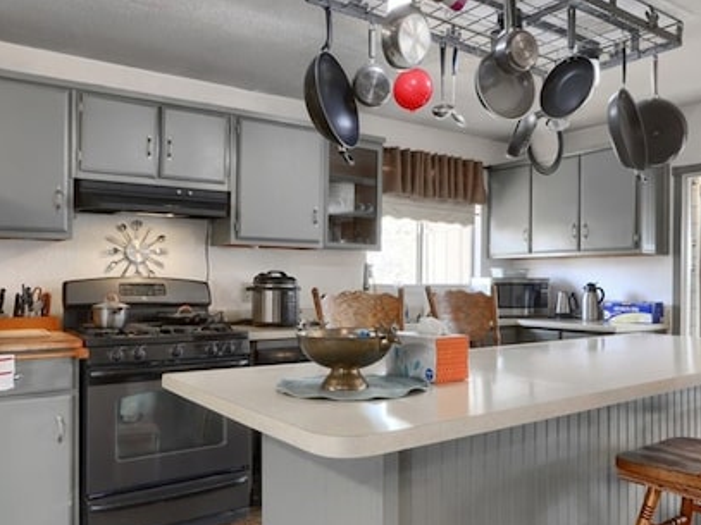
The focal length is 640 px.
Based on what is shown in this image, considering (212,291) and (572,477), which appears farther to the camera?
(212,291)

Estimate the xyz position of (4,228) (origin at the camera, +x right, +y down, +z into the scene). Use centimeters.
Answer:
(-159, -15, 313)

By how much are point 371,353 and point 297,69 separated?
2.58 metres

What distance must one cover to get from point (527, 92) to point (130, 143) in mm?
2079

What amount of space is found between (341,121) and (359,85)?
0.17 m

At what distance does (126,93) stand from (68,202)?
0.62 m

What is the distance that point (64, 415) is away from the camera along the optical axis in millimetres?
2869

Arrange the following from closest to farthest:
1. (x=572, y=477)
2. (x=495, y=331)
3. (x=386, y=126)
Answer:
1. (x=572, y=477)
2. (x=495, y=331)
3. (x=386, y=126)

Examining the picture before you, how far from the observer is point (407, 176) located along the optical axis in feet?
15.1

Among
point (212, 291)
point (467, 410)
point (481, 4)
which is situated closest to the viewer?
point (467, 410)

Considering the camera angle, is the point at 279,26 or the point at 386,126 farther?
the point at 386,126

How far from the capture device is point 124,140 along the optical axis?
3393mm

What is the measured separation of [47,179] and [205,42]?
1015mm

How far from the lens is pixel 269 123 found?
12.5ft

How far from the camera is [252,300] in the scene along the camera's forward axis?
3964 millimetres

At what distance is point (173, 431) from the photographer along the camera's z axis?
3136 mm

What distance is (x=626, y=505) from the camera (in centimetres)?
201

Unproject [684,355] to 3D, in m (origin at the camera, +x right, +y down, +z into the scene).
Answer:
(1.17, 0.32, 2.12)

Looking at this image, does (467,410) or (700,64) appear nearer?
(467,410)

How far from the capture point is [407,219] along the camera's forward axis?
4.76 m

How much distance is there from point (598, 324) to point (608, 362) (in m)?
2.36

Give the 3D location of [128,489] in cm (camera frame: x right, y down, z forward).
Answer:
(-101, 105, 298)

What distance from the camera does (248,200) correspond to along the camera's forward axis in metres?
3.72
